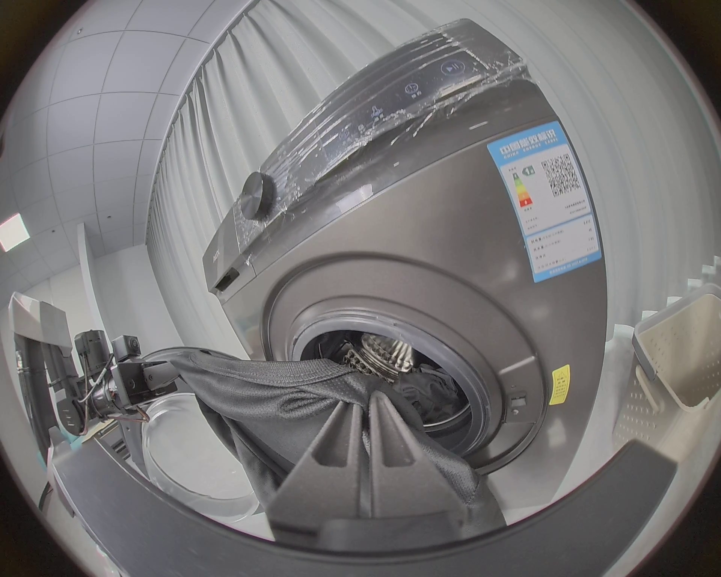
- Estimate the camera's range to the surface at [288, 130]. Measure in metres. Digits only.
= 0.738
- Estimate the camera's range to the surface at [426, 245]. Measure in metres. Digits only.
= 0.156
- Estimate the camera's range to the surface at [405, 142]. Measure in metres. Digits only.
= 0.129
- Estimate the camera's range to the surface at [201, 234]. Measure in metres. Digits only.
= 1.248
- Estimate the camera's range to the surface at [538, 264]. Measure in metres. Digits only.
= 0.118
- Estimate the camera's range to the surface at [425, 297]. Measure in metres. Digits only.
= 0.178
